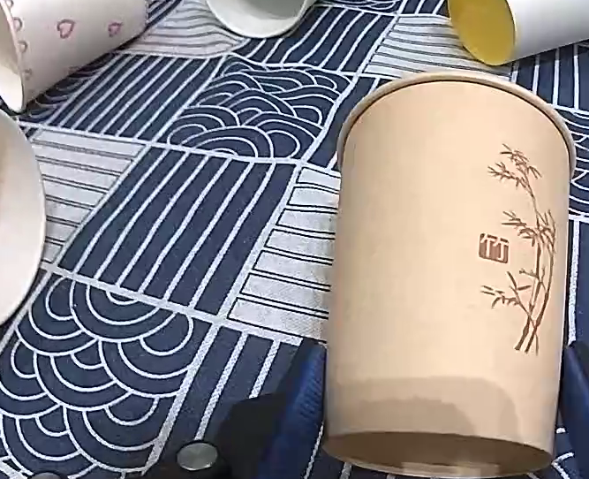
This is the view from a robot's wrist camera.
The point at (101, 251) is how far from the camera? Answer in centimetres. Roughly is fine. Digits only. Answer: 20
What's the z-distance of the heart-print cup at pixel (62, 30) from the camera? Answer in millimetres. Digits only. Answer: 252
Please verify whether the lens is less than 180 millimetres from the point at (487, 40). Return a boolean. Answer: False
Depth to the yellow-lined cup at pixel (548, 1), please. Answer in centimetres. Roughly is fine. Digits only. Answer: 22
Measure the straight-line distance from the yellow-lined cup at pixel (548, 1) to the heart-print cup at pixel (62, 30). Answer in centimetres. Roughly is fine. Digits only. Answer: 24
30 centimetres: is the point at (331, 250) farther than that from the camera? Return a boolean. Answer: False
